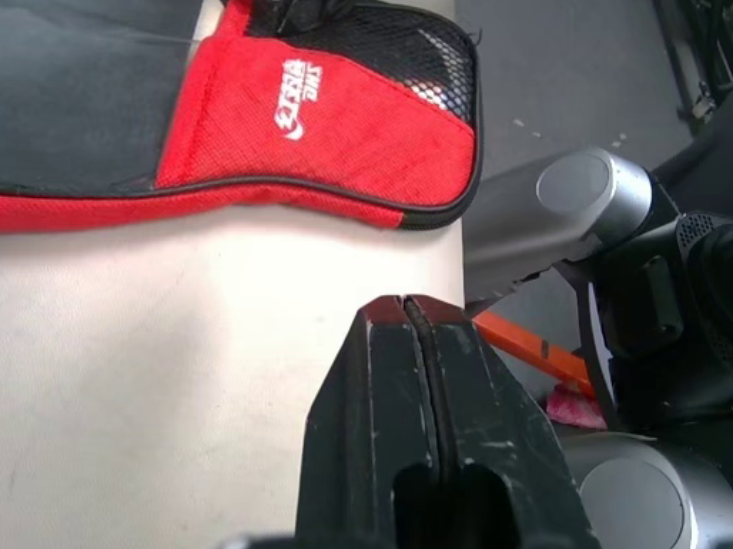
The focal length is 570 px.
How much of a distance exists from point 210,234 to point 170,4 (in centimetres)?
10.5

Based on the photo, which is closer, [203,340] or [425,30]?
[203,340]

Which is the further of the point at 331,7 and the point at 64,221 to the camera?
the point at 331,7

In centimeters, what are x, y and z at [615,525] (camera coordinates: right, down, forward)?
(13.3, 13.5, 30.3)

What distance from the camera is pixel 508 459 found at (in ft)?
0.201

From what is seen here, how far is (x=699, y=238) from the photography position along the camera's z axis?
34.0 centimetres

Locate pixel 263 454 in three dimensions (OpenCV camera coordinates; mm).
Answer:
(-31, 54, 170)

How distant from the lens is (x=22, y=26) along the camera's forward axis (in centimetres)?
20.6

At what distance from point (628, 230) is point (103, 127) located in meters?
0.349

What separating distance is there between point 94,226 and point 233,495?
0.097 m

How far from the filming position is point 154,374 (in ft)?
0.567

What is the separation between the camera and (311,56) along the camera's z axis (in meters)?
0.215

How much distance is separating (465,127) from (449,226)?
4.0 cm

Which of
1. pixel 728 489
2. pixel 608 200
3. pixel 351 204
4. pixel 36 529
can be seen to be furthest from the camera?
pixel 608 200

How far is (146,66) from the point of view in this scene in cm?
21.0

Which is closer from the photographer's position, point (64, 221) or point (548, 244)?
point (64, 221)

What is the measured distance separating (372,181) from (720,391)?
23.3 cm

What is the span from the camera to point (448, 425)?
63 mm

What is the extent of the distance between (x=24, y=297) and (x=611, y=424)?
0.344m

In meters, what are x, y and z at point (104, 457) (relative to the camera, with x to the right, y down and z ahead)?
(-0.074, 0.052, 0.158)

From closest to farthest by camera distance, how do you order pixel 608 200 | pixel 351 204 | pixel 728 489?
pixel 351 204 < pixel 728 489 < pixel 608 200

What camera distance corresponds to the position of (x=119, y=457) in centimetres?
15.9

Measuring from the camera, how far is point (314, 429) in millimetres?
69
